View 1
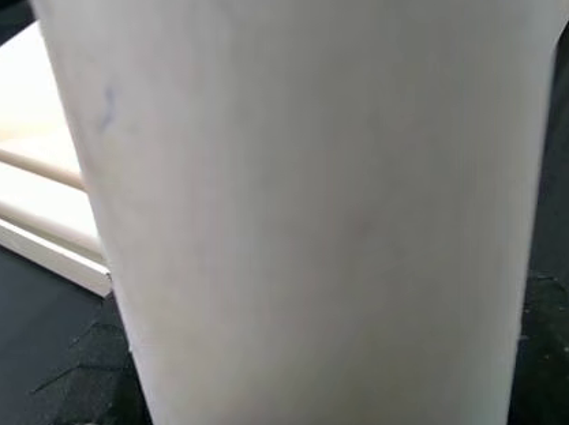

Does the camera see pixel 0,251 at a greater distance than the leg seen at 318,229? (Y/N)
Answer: Y.
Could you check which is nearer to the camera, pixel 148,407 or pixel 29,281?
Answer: Pixel 148,407.
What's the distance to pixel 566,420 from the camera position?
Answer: 6.1 centimeters.
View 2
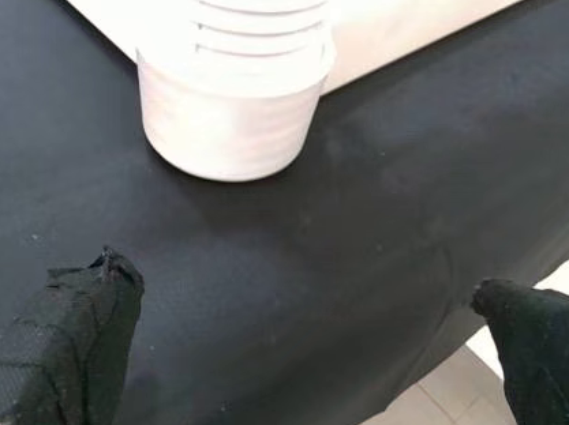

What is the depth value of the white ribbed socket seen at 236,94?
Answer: 14.7 centimeters.
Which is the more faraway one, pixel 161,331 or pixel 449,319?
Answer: Pixel 449,319.
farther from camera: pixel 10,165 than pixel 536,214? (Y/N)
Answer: N.
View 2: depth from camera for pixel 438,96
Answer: 22.0 centimeters.
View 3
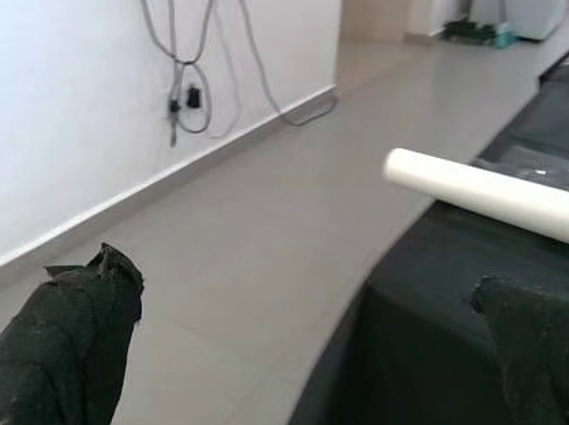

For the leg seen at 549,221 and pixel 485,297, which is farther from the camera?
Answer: The leg seen at 549,221.
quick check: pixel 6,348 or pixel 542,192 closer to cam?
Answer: Pixel 6,348.
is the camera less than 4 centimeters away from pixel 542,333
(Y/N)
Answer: N.
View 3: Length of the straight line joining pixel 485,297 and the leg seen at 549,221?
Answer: 25.6 centimeters.
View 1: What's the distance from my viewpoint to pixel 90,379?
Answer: 6.3 centimeters.
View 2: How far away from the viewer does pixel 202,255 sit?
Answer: 15.5 centimeters.
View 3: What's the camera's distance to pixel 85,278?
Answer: 8.6 centimeters.
